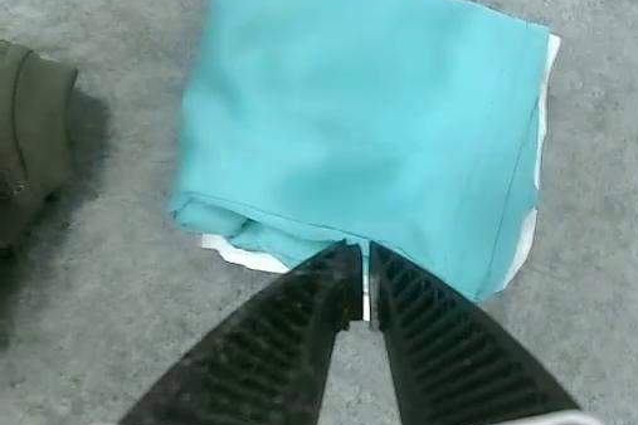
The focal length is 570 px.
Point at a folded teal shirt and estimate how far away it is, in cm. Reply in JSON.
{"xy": [352, 101], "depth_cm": 25.7}
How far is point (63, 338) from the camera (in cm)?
25.0
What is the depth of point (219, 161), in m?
0.23
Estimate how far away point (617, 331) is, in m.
0.34
